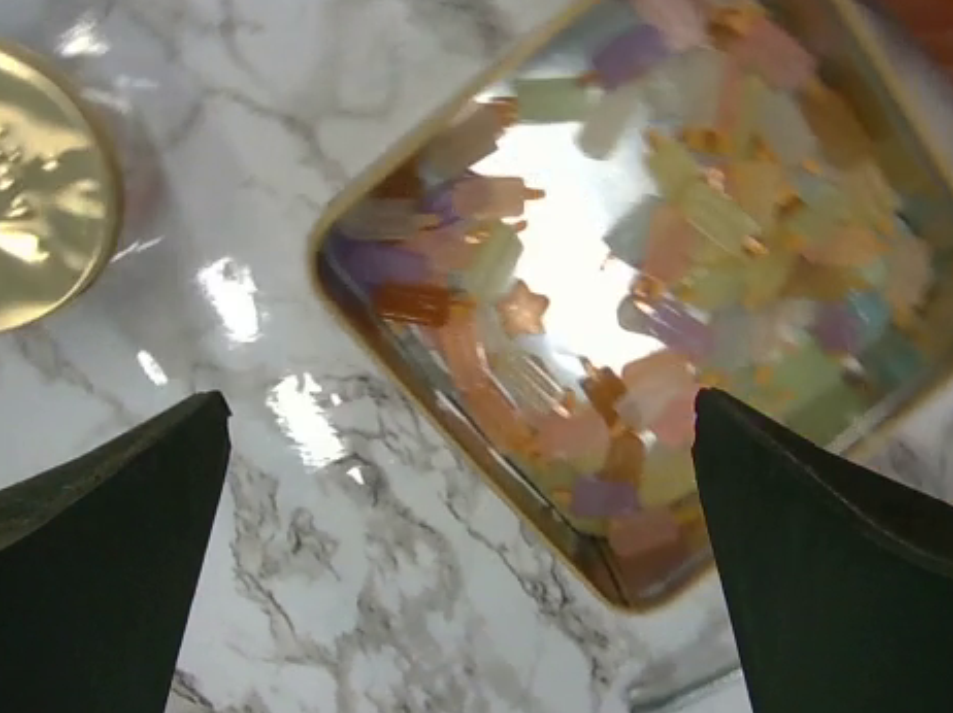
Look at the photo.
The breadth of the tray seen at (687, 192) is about 19.3 cm.
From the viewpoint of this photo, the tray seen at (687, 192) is 29.8 cm away.
